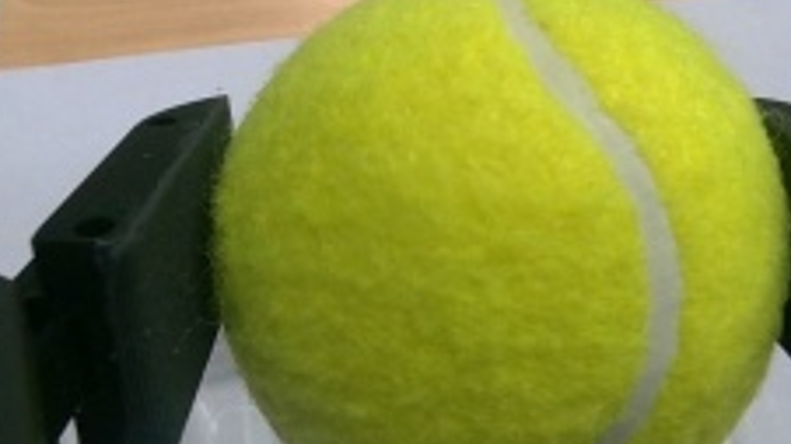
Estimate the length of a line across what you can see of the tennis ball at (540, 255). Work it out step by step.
Physical size ≈ 6.6 cm
Opposite edges: (218, 255), (789, 255)
Size in the image = 789 − 218 = 571 px
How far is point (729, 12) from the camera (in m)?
0.320
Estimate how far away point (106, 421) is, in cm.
8.1
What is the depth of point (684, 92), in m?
0.080
